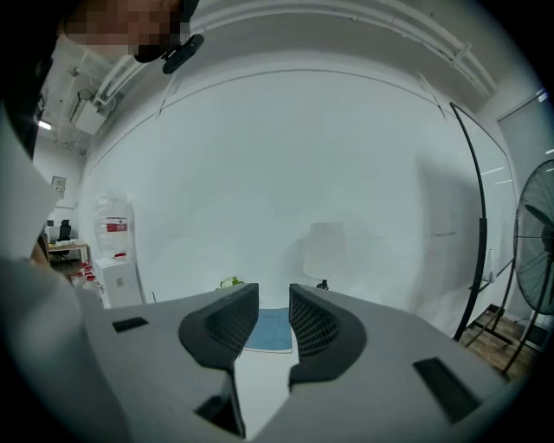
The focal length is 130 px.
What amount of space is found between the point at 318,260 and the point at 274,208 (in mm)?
289

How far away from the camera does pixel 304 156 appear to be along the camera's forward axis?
22.26 inches

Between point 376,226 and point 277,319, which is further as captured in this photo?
point 376,226

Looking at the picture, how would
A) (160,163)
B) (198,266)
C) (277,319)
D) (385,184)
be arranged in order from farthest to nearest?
(160,163) → (198,266) → (385,184) → (277,319)

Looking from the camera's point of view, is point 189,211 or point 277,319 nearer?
point 277,319

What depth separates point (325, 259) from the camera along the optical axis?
0.383 metres

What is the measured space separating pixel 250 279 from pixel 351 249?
467 millimetres

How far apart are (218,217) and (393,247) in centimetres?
84.4

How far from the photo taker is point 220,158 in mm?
627

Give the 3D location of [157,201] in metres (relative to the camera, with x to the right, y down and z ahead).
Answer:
(-0.777, -0.131, 0.685)

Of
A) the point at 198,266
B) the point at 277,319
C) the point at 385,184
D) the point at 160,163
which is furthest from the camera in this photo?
the point at 160,163

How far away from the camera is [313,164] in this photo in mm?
557

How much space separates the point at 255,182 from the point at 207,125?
536 mm

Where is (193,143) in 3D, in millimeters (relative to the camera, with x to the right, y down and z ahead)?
(-513, -483, 663)

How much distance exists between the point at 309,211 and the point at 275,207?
148mm

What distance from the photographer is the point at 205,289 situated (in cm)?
59.9

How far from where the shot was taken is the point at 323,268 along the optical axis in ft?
1.234

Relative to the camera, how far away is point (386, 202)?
49.8cm

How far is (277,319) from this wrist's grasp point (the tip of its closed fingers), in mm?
433

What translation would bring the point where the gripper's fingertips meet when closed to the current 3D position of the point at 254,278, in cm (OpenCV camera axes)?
(-9.0, 20.7, 45.8)

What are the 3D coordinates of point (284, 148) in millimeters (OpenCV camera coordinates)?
(39, -349, 581)

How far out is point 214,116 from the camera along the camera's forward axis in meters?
0.655

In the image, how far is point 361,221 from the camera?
1.686 feet

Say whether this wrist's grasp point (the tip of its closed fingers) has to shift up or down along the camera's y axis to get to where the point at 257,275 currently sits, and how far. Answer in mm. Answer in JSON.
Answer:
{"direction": "down", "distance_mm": 194}

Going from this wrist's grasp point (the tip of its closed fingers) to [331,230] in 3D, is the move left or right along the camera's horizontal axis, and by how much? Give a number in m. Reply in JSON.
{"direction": "right", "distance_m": 0.188}

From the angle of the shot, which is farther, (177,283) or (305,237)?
(177,283)

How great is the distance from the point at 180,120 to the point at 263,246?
1090 millimetres
